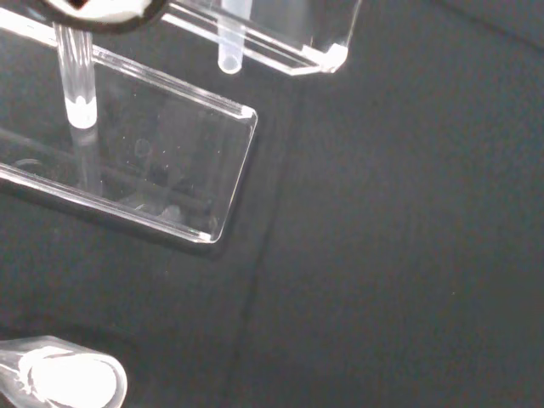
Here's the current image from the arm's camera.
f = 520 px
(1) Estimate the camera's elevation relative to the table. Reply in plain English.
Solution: The camera is at 30.6 cm.
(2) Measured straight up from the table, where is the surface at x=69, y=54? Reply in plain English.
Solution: It's 8.0 cm up.
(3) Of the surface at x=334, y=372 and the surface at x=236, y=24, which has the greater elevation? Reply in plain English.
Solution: It's the surface at x=236, y=24.
